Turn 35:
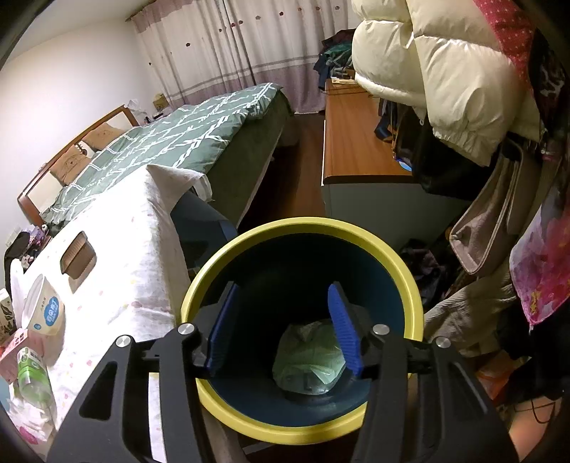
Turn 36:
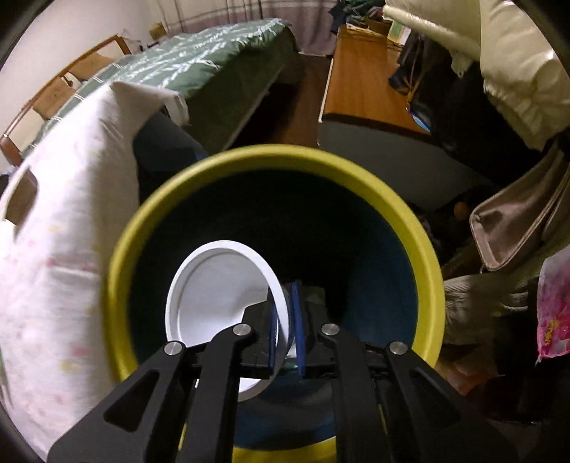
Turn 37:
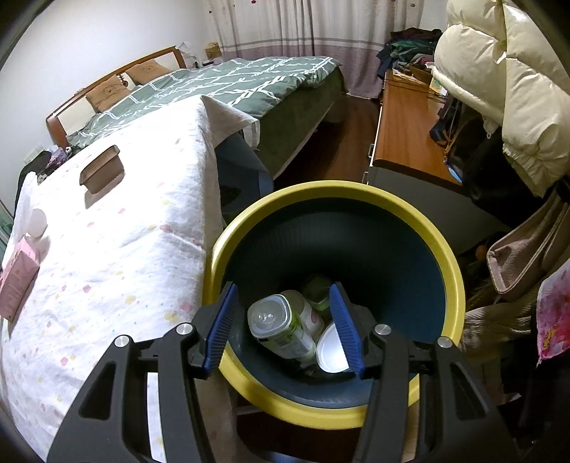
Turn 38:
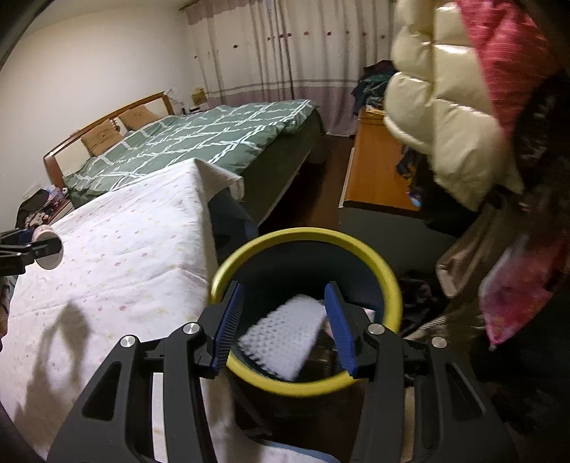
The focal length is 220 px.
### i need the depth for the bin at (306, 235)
32.3 cm

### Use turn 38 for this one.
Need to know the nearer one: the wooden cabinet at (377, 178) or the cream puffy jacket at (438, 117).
the cream puffy jacket

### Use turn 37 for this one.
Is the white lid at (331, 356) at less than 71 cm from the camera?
yes

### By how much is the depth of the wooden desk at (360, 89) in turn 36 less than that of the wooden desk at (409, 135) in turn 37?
9.0 cm

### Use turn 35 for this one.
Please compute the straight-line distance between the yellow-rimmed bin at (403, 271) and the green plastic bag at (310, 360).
24.6 cm

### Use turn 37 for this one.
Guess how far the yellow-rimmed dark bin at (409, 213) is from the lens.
19.8 cm

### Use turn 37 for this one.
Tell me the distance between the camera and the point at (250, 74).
118.4 cm

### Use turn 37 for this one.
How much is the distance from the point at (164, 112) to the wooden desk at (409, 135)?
64.5 cm

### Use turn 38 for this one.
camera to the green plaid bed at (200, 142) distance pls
119.5 cm

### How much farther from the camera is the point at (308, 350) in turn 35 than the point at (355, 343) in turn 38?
27.3 cm

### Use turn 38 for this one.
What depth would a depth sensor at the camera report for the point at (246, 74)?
242.9 cm

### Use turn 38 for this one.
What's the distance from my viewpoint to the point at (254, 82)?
248.9 cm

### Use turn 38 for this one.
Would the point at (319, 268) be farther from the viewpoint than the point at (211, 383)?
yes

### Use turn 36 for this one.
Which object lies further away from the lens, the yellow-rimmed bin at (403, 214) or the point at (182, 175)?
the point at (182, 175)

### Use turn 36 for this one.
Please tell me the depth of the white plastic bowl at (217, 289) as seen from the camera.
14.1 cm

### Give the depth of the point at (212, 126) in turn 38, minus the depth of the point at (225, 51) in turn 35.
-46.0 cm

